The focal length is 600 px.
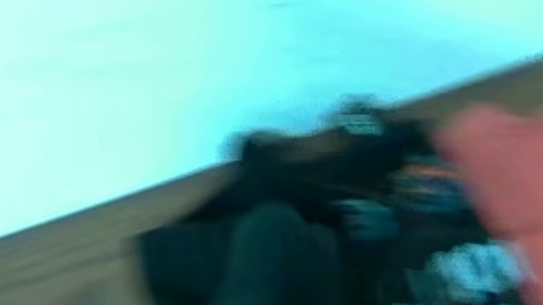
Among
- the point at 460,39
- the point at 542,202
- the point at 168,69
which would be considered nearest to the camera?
the point at 168,69

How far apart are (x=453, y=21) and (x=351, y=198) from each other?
0.14m

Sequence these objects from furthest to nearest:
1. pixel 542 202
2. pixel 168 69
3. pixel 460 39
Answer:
pixel 460 39 > pixel 542 202 > pixel 168 69

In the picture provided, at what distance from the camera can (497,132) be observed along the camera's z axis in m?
0.44

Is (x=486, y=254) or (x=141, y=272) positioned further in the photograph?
(x=141, y=272)

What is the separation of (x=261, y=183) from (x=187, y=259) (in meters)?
0.07

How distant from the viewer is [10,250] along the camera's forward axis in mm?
441

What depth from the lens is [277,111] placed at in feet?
1.41

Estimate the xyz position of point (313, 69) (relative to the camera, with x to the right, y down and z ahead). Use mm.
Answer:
(28, -55, 408)

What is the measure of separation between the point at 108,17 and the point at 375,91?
0.690ft

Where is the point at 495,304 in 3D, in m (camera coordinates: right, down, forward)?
(0.134, 0.090, 0.351)

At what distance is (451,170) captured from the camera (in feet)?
1.36

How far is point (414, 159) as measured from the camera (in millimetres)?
418

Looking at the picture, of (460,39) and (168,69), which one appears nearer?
(168,69)

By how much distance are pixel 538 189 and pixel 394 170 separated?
99 mm

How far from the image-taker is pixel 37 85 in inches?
13.41

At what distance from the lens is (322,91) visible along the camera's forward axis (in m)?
0.43

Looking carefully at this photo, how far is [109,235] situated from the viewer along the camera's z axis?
0.44 metres

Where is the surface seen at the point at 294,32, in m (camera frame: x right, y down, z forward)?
(0.015, -0.074, 0.377)

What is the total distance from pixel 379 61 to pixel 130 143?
7.14 inches

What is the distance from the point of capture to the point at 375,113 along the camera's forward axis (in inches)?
18.13

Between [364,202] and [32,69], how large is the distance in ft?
0.72

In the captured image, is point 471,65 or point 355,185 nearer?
point 355,185
